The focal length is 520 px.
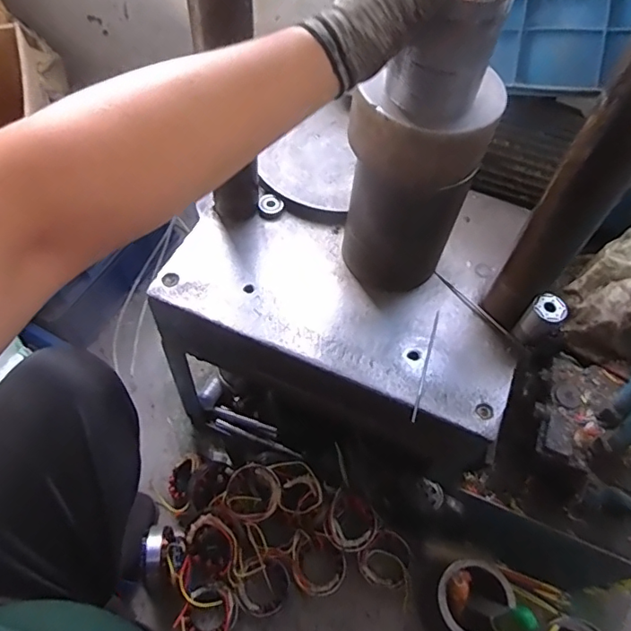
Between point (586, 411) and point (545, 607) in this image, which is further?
point (545, 607)

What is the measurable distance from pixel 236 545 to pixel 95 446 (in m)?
0.355

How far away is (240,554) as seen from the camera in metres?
0.810

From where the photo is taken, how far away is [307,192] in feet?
2.429

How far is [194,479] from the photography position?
2.836ft

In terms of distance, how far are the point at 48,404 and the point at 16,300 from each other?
28.5cm

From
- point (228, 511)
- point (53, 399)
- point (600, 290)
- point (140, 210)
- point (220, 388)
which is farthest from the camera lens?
point (220, 388)

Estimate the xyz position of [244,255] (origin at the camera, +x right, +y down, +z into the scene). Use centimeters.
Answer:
(-9.6, -8.1, 70.1)

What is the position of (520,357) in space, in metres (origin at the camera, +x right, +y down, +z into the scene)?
(0.253, 0.051, 0.640)

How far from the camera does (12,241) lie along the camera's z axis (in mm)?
275

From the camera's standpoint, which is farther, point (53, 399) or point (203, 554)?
point (203, 554)

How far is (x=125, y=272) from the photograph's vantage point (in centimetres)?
106.9

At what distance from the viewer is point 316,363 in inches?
24.57

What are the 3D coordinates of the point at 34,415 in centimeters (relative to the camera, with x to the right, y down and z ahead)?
(-29.2, 10.4, 53.9)

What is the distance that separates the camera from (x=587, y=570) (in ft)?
2.570

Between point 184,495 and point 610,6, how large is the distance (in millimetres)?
939

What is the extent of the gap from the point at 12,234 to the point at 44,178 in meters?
0.034

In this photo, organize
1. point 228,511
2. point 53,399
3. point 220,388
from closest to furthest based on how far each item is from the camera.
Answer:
point 53,399 → point 228,511 → point 220,388

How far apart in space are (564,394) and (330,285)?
35.6 centimetres

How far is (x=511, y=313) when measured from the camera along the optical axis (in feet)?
2.109

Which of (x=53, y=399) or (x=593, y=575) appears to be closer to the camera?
(x=53, y=399)

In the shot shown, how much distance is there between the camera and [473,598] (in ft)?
2.547

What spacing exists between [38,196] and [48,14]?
4.399 ft
